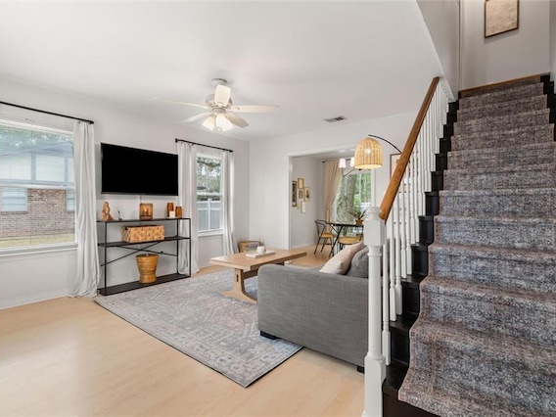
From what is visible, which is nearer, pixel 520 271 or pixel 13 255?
pixel 520 271

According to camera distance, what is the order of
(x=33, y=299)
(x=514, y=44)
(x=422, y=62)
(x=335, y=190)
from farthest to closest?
(x=335, y=190) → (x=514, y=44) → (x=33, y=299) → (x=422, y=62)

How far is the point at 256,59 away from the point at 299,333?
2.59 metres

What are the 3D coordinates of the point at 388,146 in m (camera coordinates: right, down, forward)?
(1.80, -1.02, 4.74)

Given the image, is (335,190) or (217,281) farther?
(335,190)

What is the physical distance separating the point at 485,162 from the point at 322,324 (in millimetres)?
2093

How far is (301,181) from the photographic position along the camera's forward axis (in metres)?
7.92

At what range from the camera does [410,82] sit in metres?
3.41

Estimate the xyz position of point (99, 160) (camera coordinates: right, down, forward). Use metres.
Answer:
(-2.64, -0.72, 4.21)

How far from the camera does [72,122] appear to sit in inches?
153

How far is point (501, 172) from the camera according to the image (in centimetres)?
243

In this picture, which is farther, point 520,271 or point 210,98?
point 210,98

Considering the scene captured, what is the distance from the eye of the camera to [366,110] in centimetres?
441

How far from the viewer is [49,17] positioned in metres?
2.23

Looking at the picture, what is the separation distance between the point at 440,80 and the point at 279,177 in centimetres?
357

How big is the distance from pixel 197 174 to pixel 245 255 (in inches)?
88.3

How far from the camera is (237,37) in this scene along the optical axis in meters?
2.49

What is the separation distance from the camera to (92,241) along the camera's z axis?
3.96 m

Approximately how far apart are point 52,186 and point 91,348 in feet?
7.96

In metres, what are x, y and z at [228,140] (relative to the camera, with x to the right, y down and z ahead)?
(-1.05, -1.45, 6.09)

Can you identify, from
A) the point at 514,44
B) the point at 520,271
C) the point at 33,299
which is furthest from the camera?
the point at 514,44

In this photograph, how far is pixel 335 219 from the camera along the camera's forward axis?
8.73m

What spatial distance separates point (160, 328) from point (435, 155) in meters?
3.18
